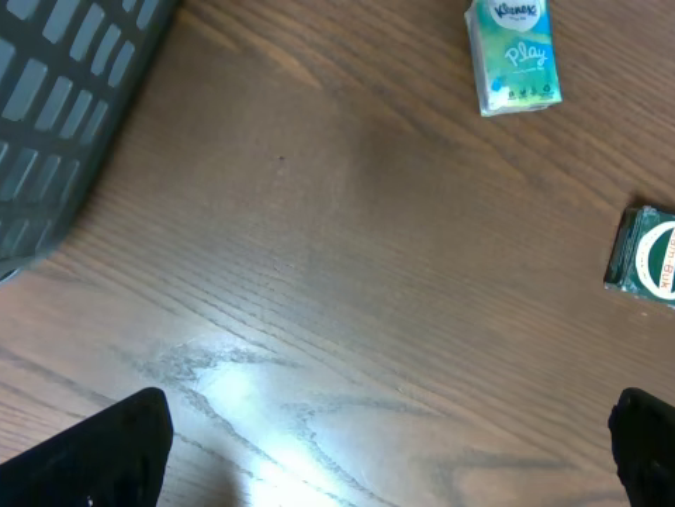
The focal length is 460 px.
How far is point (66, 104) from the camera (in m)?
0.217
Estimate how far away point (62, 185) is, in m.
0.250
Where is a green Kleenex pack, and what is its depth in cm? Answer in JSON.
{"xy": [513, 57], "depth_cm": 29.9}
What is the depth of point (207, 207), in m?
0.310
